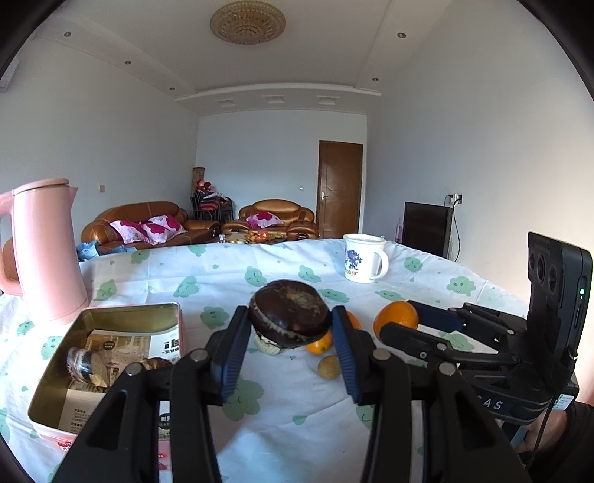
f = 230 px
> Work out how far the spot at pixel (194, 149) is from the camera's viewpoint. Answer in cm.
~415.5 centimeters
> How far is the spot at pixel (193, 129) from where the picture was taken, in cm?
~397.0 centimeters
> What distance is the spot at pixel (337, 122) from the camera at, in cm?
~396.0 centimeters
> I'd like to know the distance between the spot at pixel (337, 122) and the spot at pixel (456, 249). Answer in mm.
~3721 millimeters
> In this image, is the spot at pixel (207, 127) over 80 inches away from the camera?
Yep
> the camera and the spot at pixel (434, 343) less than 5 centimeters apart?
Nope
